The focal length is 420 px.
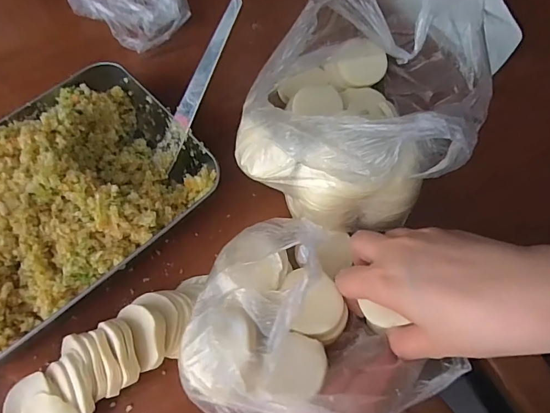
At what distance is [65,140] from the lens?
0.344m

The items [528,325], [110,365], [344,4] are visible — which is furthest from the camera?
[344,4]

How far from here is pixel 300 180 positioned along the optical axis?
0.950 feet

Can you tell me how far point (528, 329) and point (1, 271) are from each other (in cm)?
34.7

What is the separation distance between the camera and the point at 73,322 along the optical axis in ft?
1.121

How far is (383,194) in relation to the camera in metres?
0.289

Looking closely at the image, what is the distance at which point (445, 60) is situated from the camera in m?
0.387

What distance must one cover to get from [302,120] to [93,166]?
8.63 inches

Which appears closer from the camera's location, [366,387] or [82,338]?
[366,387]

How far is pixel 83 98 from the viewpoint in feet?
1.302

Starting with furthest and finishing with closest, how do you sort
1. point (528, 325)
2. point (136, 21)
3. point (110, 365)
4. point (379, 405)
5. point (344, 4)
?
point (136, 21), point (344, 4), point (110, 365), point (379, 405), point (528, 325)

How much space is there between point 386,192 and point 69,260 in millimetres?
238

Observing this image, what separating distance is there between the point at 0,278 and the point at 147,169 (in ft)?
0.474

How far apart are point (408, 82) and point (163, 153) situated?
0.240 metres

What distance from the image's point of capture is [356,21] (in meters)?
0.325

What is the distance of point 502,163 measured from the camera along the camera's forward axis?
50.0 centimetres

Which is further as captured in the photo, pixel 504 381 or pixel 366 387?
pixel 504 381

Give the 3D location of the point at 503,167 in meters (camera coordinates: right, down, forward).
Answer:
(0.265, -0.045, 0.498)

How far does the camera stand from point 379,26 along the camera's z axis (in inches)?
12.83

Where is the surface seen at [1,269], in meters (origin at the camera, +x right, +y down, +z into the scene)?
(-0.208, 0.047, 0.310)

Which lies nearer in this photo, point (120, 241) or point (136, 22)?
point (120, 241)

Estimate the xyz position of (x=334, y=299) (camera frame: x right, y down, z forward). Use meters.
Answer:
(0.042, 0.066, 0.303)

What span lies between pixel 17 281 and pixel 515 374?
0.497 meters
